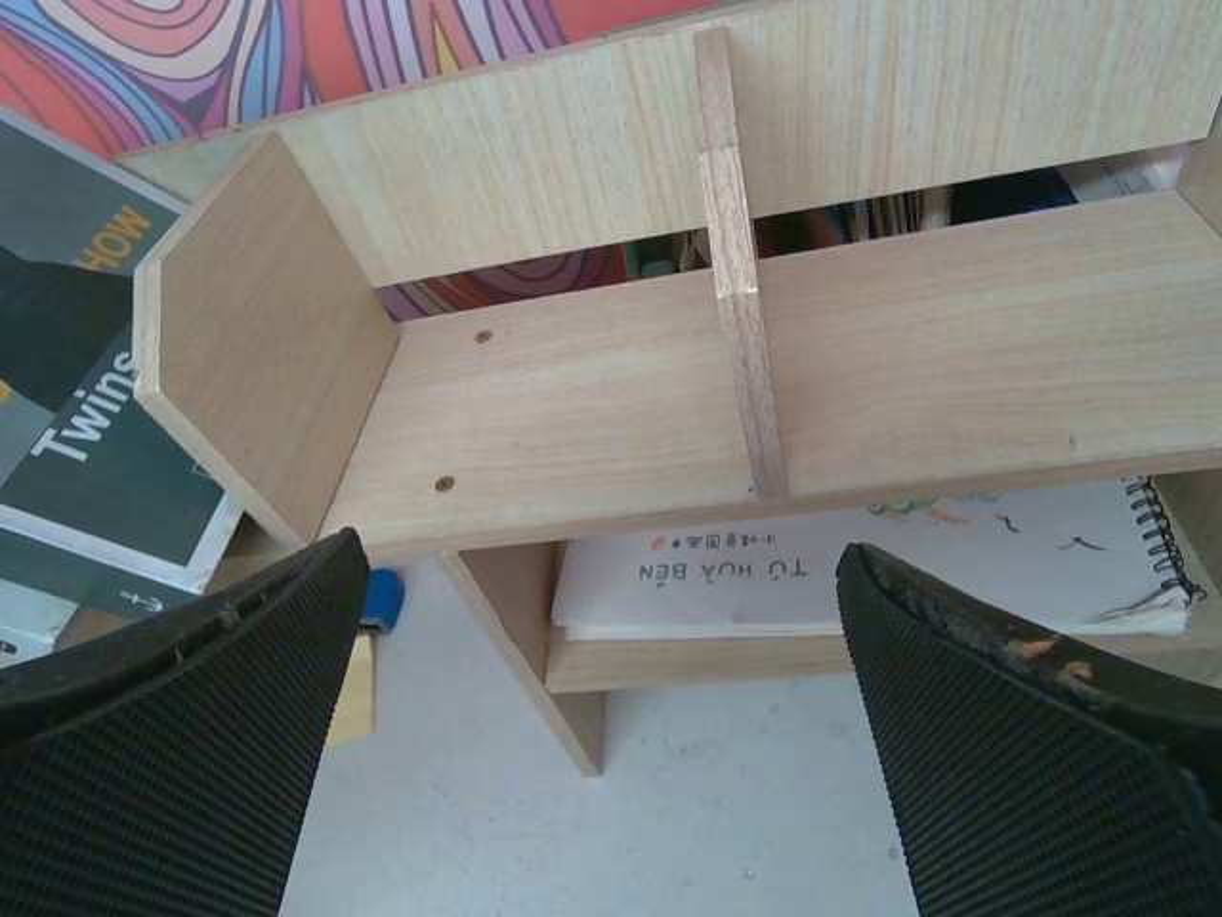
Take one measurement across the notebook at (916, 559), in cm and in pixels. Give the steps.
Physical size: about 28.2 cm
Edge pixels: (563, 562), (1180, 557)
Size in pixels = sqrt((1180 - 563)^2 + (562 - 557)^2) = 617 px
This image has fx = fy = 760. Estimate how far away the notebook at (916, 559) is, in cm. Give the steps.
Depth = focal length * physical size / size in pixels = 760 * 28.2 / 617 = 34.7 cm
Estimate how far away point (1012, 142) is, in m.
0.303
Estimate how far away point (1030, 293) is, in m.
0.302
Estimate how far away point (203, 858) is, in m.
0.093
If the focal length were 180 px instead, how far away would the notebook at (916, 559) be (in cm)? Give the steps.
Depth = focal length * physical size / size in pixels = 180 * 28.2 / 617 = 8.2 cm
